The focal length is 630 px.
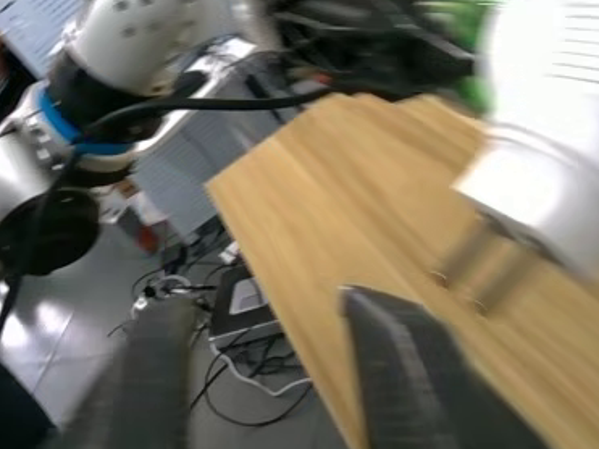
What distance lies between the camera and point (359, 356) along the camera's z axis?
9.4cm

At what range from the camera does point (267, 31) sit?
0.230m

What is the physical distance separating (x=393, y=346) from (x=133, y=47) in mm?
267

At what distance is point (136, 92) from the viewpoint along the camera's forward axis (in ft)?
1.084

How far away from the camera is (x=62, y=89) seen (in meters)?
0.324

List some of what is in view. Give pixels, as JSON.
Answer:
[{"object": "metal prongs", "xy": [473, 255]}]

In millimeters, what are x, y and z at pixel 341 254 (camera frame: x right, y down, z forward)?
(35, 26, 549)

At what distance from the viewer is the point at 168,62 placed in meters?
0.324

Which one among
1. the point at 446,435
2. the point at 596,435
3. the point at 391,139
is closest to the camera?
the point at 446,435

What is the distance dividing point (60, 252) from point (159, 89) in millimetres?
116

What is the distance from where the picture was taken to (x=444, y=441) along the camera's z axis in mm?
67

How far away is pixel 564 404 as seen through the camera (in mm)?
400

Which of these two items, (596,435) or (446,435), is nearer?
(446,435)

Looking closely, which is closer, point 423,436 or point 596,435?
point 423,436

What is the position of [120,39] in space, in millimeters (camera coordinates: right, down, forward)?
(-88, -91, 304)

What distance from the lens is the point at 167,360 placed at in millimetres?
74

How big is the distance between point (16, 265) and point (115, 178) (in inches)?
3.05
